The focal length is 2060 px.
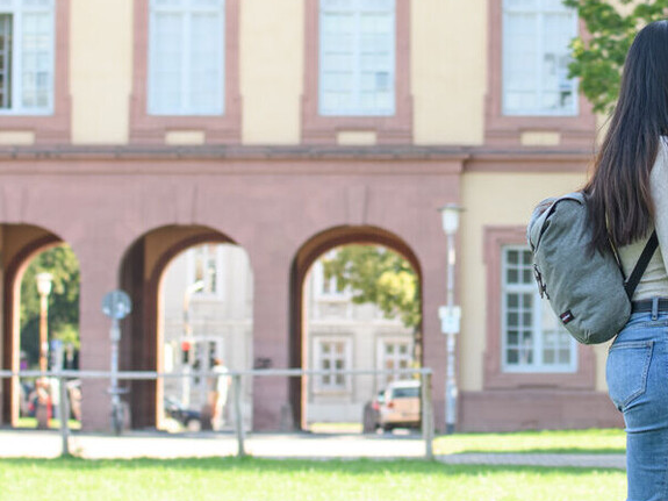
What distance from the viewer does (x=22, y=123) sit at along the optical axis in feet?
115

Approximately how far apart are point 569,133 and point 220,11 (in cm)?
623

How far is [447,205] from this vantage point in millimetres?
33157

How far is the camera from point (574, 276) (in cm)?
532

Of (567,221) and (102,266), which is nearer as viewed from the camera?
(567,221)

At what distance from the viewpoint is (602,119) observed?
110 ft

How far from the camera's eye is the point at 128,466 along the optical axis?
2059 centimetres

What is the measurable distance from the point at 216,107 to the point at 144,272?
440 cm

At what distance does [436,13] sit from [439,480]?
17187 millimetres

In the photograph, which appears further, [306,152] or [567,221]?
[306,152]

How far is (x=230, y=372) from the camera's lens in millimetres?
22053

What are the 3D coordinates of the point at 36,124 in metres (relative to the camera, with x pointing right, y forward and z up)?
(-4.89, 34.92, 2.08)

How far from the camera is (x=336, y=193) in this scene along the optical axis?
3433cm

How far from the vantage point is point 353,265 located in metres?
53.6

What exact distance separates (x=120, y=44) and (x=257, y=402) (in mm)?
6939

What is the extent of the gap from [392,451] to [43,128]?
1344 centimetres

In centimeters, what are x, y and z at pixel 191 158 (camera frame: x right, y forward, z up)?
(-235, 3463, 152)

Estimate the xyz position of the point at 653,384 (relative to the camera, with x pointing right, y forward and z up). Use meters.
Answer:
(0.83, 5.30, -0.35)

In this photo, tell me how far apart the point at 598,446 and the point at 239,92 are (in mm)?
11105

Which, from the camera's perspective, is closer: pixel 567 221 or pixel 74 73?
pixel 567 221

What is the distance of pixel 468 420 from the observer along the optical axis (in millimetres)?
33954
